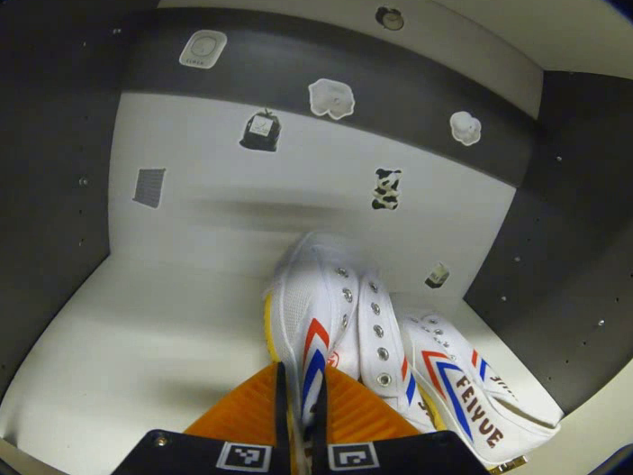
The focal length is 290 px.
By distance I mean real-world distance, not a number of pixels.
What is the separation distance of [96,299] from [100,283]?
0.087 feet

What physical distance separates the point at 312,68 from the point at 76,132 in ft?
0.66

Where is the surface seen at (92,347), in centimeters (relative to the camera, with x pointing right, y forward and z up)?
(-15.8, 14.4, -8.8)

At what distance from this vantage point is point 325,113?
0.765 feet

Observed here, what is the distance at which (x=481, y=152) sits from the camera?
278 millimetres

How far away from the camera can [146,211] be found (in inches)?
9.68

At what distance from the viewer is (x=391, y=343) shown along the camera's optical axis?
5.75 inches

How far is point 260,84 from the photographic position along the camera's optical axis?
0.21 meters

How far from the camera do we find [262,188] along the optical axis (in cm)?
25.9

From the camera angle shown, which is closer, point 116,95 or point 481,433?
point 481,433

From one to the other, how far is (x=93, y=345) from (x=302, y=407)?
0.522 feet

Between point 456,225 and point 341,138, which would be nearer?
point 341,138

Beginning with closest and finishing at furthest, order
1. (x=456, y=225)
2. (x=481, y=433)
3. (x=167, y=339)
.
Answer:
(x=481, y=433), (x=167, y=339), (x=456, y=225)

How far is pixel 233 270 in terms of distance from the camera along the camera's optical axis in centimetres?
29.3

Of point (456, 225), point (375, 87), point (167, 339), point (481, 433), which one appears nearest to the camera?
point (481, 433)

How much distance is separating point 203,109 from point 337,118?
0.12 metres

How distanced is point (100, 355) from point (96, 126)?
20.5 cm

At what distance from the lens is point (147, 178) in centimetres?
23.1

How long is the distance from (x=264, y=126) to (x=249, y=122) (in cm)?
1.3

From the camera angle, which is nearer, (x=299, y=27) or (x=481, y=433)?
(x=481, y=433)

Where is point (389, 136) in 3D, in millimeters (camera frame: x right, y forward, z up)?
(70, 254, 109)

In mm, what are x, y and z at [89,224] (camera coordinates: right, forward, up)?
(-207, 205, 15)

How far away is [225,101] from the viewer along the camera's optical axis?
0.21 metres
